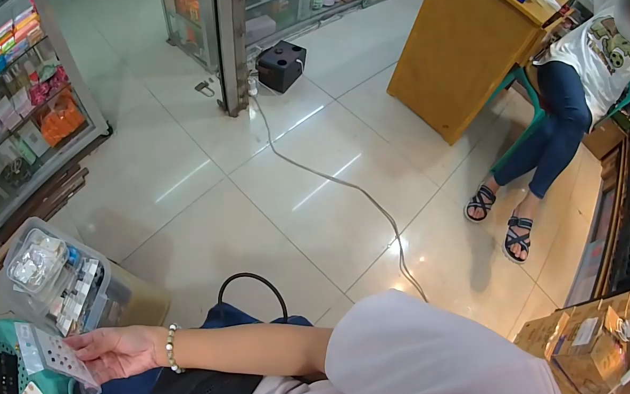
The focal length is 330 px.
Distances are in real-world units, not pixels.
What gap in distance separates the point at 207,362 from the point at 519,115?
6.440 feet

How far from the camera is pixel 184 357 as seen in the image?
33.5 centimetres

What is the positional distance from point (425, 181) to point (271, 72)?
780 mm

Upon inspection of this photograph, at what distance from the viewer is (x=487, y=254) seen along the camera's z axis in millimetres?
1163

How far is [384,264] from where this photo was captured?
3.580 ft

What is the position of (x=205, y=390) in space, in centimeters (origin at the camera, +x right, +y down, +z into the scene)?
(-12.5, 21.5, 30.6)

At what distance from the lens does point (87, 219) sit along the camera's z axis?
3.382 feet

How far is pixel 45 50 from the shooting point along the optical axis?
908 millimetres

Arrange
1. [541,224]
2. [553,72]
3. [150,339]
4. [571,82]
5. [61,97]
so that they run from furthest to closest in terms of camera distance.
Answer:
[541,224] → [61,97] → [553,72] → [571,82] → [150,339]

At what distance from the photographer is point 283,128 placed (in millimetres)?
1324

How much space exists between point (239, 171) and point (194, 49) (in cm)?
73.4

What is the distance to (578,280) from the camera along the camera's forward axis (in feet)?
3.591

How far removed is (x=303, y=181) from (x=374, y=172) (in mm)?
282

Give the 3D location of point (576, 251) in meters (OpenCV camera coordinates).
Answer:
(1.295, 0.256, 1.220)

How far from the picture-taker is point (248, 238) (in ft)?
3.518

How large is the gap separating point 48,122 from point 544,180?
72.36 inches

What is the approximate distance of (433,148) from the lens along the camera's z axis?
135.1cm

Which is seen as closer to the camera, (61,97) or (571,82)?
(571,82)

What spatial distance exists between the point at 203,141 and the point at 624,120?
7.961 feet

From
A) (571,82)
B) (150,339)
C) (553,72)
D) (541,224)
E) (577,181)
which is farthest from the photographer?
(577,181)

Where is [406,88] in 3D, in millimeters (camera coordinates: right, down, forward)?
(406, -494, 1380)

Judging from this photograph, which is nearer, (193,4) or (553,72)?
(553,72)

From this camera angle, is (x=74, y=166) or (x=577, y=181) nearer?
(x=74, y=166)
